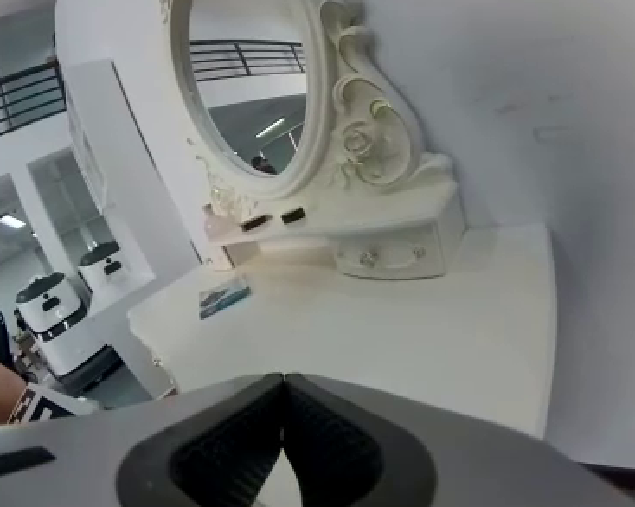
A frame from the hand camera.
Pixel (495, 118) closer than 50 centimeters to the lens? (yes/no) Yes
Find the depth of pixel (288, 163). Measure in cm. It's about 55.5 centimeters away.
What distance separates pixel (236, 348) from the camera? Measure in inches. I'd say 13.5 inches.
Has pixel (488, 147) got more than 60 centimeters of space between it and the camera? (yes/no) No
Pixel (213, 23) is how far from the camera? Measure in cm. Looks like 47.6 centimeters.
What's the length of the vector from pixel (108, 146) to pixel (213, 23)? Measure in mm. Roughly 864 millimeters in a straight line.
